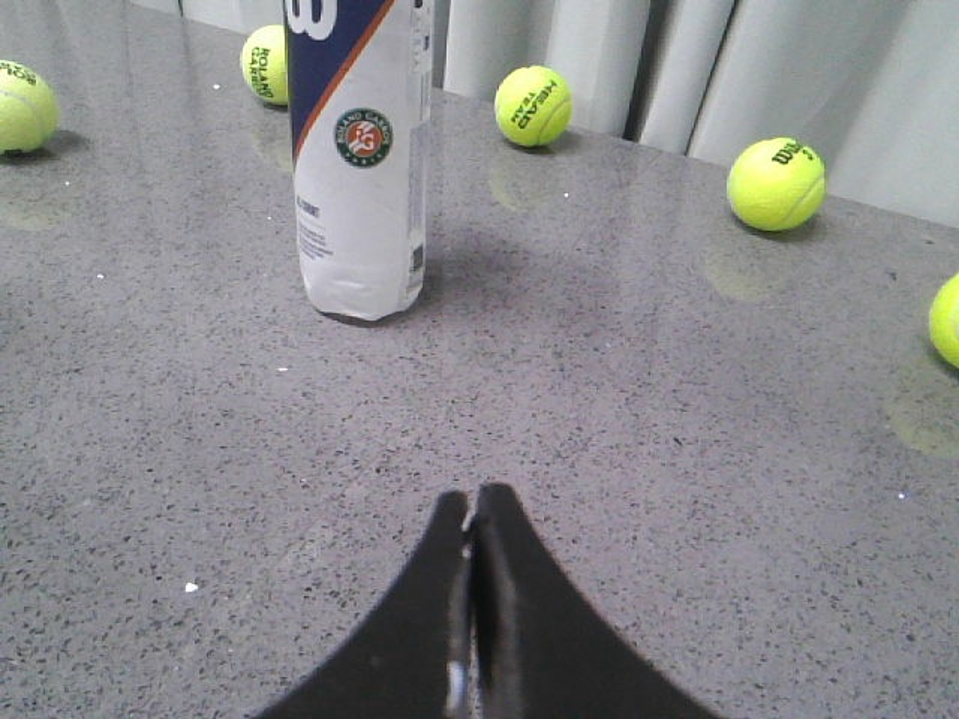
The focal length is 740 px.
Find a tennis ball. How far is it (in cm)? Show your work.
Pixel: (776, 179)
Opposite edges: (776, 138), (776, 229)
Size in the image = 229 - 138 = 91 px
True size: about 6.5 cm
Depth = focal length * true size / size in the image = 740 * 6.5 / 91 = 52.9 cm
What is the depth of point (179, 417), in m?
0.360
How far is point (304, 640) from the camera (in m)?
0.277
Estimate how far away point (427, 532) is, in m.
0.097
